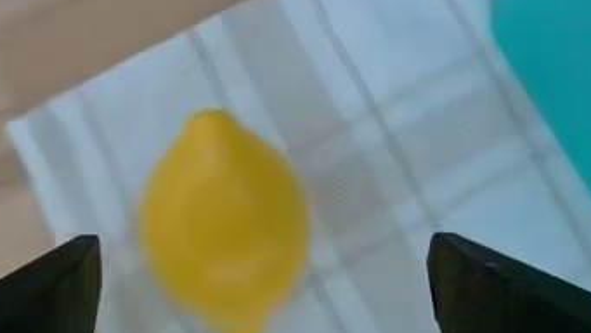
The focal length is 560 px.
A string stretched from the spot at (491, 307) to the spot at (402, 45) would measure 11.4cm.
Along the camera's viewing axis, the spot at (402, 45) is 18.1cm out.
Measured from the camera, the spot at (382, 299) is 17.4cm away.
